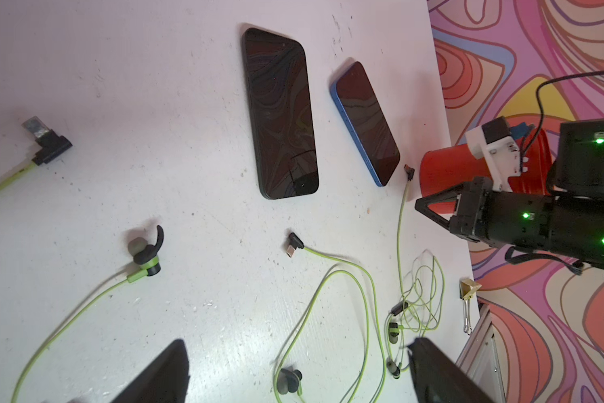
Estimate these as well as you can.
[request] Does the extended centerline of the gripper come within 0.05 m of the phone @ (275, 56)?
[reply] no
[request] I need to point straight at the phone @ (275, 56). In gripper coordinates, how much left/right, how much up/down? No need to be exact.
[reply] You'd move 2 cm to the left and 9 cm up.
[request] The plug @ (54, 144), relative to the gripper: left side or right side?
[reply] Left, as far as I can tell.
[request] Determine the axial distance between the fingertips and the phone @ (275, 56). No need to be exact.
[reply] Approx. 23 cm.
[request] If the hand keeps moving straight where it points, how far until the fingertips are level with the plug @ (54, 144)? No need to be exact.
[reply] 9 cm.
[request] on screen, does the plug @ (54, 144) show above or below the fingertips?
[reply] The plug @ (54, 144) appears above the fingertips in the picture.
